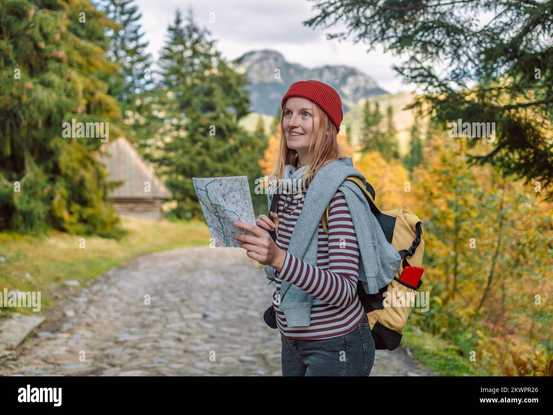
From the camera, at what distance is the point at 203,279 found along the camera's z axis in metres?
11.2

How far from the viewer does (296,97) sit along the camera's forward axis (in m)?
2.13

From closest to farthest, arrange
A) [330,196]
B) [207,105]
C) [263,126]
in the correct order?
[330,196] < [207,105] < [263,126]

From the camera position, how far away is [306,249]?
6.34 feet

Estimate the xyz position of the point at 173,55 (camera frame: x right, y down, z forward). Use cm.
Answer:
(-827, -1220, 3672)

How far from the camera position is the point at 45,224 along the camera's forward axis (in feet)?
40.7

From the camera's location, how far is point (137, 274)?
11.5 meters

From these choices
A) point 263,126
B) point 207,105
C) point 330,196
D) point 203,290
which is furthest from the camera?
point 263,126

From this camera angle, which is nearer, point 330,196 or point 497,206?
point 330,196

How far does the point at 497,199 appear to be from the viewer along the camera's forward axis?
7597 mm

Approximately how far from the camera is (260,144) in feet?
120

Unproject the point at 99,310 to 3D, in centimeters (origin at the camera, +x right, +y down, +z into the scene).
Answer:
(-306, 179, 792)

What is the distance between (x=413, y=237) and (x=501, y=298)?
6951 mm

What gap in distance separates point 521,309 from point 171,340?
5670mm

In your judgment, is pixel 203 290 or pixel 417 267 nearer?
pixel 417 267

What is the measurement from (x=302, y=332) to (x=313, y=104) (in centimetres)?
104

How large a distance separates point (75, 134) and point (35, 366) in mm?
9424

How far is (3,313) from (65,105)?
5.45 m

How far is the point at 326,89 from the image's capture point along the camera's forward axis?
2.13 metres

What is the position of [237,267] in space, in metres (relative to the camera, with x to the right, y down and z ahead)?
(-1.16, 1.80, 13.65)

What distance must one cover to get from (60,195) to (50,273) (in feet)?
14.5

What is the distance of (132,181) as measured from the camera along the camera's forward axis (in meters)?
25.2

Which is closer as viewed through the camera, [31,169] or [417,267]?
[417,267]
